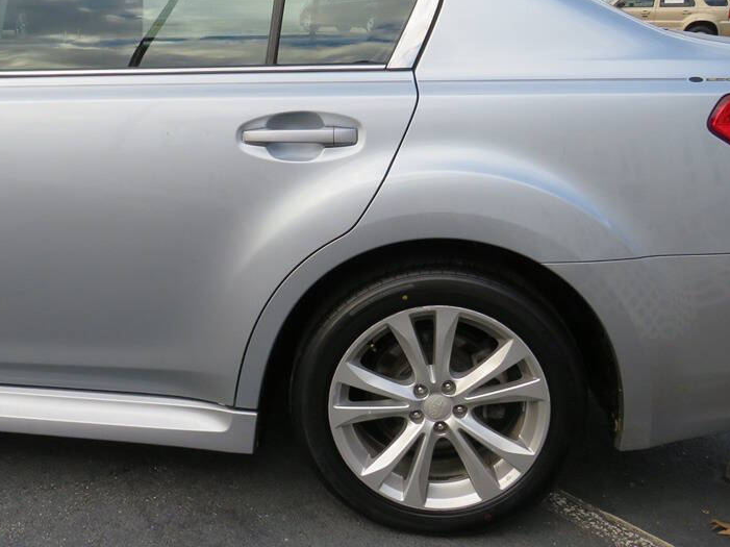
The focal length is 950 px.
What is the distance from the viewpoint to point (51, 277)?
7.93ft

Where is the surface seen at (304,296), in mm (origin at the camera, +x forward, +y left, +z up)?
(2470, 158, -58)

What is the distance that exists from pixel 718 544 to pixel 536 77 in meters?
1.34

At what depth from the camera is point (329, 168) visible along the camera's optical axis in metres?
2.35

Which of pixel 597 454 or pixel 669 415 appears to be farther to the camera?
pixel 597 454

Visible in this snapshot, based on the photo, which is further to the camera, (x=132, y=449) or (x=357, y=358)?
(x=132, y=449)

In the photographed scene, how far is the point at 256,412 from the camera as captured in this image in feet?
8.29

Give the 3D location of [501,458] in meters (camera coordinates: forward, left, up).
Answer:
(2.58, -0.35, -0.48)

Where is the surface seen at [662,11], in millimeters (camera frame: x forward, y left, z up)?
(24104, -7266, 6454)

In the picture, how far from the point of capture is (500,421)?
2651mm

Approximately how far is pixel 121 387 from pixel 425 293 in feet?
2.83

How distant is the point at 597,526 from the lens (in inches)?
108

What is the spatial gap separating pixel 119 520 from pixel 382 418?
2.53 ft

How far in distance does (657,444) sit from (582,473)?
52 centimetres

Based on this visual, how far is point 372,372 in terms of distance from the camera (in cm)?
252

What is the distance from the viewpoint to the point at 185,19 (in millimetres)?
2474

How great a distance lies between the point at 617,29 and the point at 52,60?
1.47 metres

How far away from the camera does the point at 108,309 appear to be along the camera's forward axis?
2.45 metres

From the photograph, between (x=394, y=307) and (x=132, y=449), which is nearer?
(x=394, y=307)

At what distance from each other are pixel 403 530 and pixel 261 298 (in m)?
0.74

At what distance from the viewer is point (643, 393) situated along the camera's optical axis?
2.51m
